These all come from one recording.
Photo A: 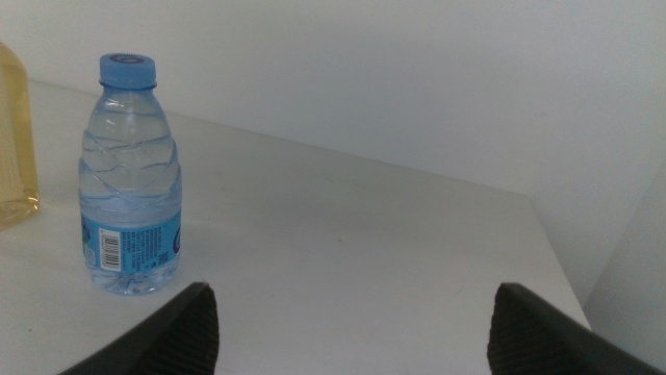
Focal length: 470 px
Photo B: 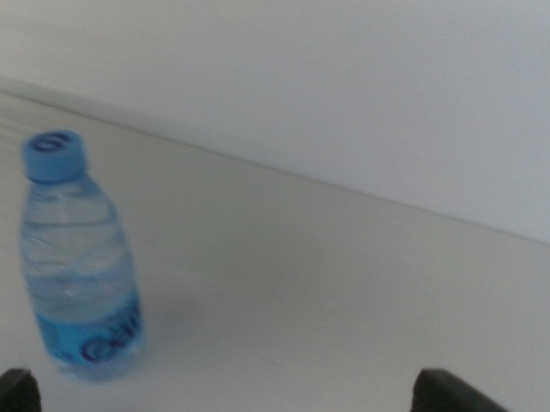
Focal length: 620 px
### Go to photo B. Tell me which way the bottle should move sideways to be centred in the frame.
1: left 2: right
2

